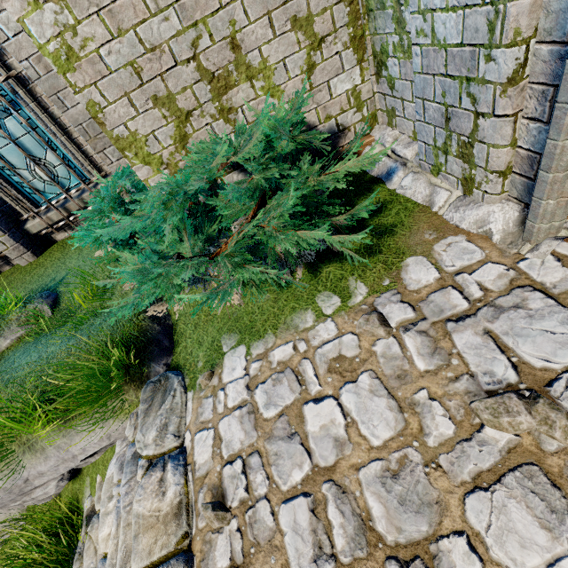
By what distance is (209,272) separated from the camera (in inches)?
93.1

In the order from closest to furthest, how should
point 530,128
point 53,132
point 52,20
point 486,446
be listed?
point 486,446, point 530,128, point 52,20, point 53,132

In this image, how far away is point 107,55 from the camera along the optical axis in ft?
8.70

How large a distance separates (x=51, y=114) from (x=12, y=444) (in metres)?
5.34

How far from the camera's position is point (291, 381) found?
7.42 feet

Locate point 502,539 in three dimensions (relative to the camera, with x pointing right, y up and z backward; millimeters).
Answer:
(991, -1156, -1286)

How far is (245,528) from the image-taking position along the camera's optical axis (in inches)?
70.8

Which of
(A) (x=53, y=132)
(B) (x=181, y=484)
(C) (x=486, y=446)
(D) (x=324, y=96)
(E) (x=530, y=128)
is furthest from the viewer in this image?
(A) (x=53, y=132)

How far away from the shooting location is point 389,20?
2621 mm

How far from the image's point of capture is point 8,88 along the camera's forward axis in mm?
4758

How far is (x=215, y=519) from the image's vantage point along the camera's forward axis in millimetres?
1847

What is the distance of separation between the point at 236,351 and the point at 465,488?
1.95 metres

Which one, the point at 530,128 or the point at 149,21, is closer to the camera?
the point at 530,128

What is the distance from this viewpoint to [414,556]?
1393 mm

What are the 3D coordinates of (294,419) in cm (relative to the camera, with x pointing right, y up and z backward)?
(7, -99, -207)

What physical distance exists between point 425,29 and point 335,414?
9.08 ft

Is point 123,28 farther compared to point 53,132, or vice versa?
point 53,132

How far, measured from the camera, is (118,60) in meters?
2.69

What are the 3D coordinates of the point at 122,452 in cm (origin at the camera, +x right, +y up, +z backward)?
(-178, -184, -312)

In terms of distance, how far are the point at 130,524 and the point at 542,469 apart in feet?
9.63

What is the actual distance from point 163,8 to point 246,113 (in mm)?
1077

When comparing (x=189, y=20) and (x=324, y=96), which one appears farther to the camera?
(x=324, y=96)

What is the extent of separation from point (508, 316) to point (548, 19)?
1551 mm
